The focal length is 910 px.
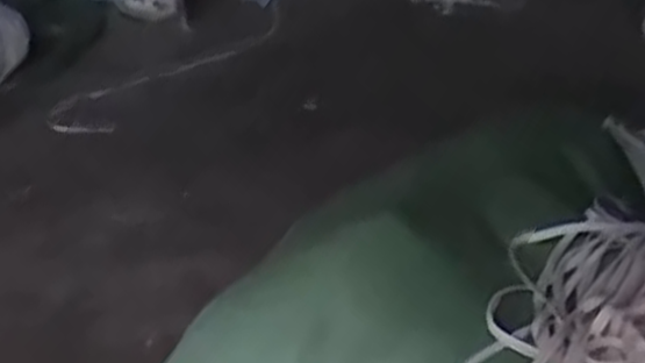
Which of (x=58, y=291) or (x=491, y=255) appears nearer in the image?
(x=491, y=255)

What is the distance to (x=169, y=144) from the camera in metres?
2.114

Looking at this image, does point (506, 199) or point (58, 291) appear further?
point (58, 291)

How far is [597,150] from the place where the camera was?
1.157 metres

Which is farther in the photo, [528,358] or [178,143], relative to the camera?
[178,143]

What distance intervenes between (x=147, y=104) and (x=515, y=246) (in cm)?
138.0

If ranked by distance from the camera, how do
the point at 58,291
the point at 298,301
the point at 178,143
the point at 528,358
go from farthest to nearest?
the point at 178,143, the point at 58,291, the point at 298,301, the point at 528,358

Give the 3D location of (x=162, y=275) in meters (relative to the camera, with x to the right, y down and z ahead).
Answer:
(-0.243, 0.142, 1.376)

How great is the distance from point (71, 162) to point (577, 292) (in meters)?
1.406

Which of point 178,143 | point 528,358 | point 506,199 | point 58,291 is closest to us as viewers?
point 528,358

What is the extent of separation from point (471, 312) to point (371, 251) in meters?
0.100

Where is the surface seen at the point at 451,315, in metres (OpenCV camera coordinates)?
(0.101, 0.106, 0.740)

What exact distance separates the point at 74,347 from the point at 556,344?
655 millimetres

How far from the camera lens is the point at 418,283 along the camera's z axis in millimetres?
758

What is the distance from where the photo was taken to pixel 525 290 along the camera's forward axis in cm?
79.5

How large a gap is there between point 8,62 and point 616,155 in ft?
4.063

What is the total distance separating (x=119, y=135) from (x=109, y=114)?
0.097m

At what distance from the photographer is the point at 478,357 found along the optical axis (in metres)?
0.714

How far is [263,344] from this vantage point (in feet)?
2.732

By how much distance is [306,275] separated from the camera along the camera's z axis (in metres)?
0.821

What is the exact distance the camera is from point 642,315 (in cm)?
71.7

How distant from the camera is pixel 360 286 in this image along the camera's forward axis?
0.775 meters

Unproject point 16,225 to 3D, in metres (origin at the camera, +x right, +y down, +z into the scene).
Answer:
(-0.491, 0.070, 1.438)
